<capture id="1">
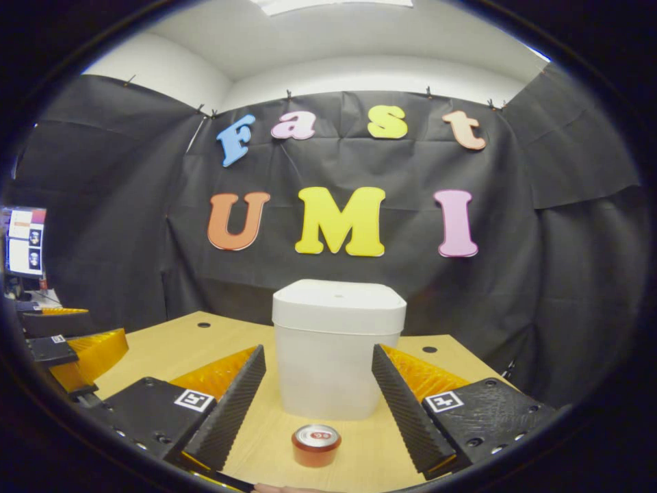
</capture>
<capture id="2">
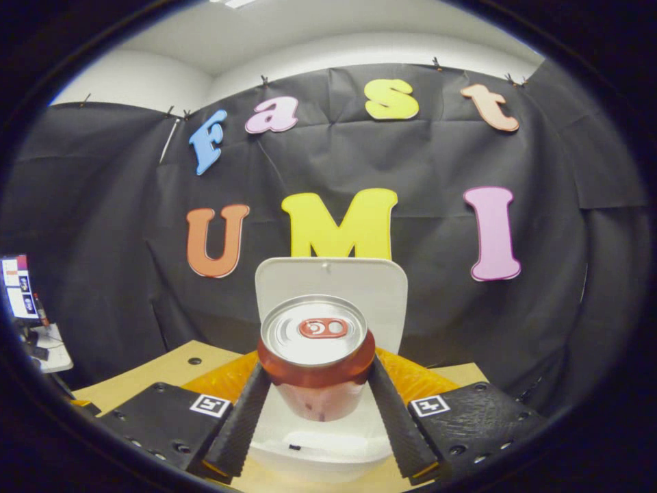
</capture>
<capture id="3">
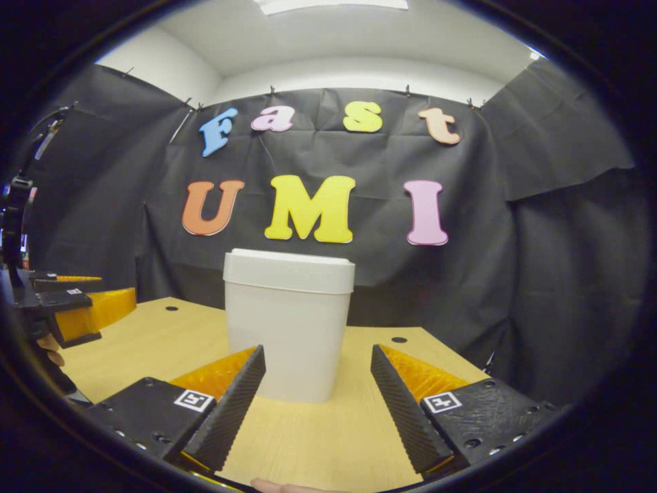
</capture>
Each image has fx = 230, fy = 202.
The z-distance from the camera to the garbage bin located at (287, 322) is 0.282 meters.
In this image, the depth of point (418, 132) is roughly 0.841 meters.
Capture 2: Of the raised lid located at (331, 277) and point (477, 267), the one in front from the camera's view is the raised lid located at (331, 277).
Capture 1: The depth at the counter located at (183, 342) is 0.550 meters.
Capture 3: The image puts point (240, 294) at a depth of 0.285 meters.
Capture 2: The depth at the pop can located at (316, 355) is 0.090 meters.
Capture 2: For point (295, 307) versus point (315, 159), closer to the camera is point (295, 307).
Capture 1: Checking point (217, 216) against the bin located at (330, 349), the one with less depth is the bin located at (330, 349).
